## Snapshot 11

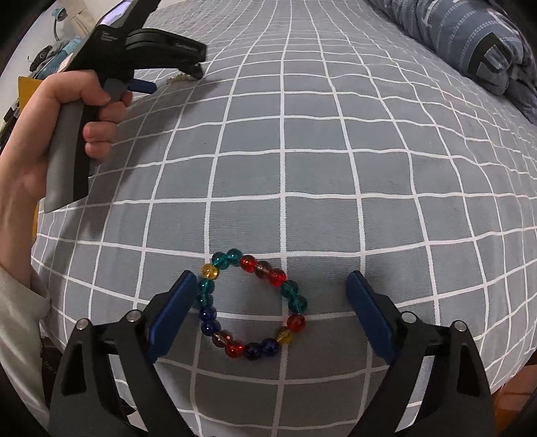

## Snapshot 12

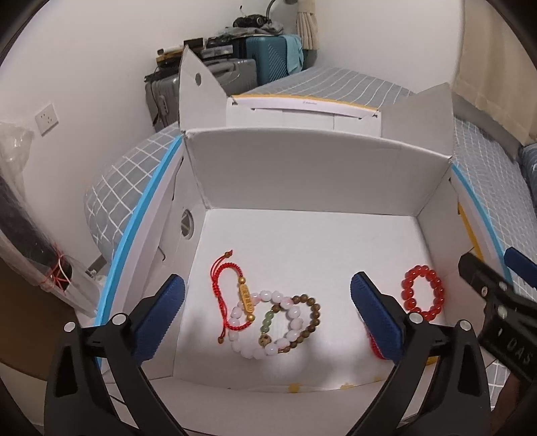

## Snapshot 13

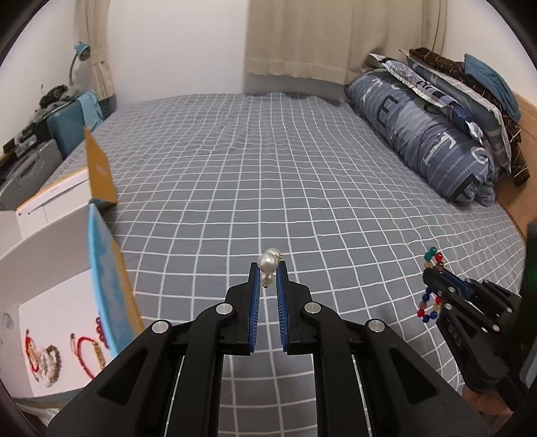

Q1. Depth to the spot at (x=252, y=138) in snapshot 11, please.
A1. ~6.1in.

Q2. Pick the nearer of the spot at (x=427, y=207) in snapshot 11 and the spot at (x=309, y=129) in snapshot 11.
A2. The spot at (x=427, y=207) in snapshot 11.

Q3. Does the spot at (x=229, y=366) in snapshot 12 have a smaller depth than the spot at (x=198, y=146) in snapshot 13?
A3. Yep.

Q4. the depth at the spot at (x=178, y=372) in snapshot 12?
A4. ~6.1in.

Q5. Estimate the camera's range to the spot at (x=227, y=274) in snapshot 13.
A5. ~11.5in.

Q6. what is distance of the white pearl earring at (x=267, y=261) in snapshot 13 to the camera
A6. ~4.6in.

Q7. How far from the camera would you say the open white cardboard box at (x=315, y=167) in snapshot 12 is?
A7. ~8.7in.

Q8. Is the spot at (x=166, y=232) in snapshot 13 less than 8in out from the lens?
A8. Nope.

